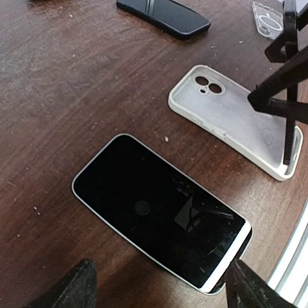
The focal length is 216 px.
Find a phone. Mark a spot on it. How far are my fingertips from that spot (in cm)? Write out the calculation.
Where the fingertips would meet: at (162, 272), depth ≈ 9.3 cm
Phone: at (159, 212), depth ≈ 16.5 cm
Ahead = object depth - fingertip depth = 16.5 - 9.3 = 7.2 cm
Right of the fingertips ≈ -0.1 cm
Down from the fingertips ≈ -1.3 cm
Straight-line distance = √(ahead² + right² + down²) = √(7.2² + (-0.1)² + (-1.3)²) = 7.3 cm
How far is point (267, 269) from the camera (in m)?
0.160
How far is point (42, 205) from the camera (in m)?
0.161
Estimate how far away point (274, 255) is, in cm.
16.6
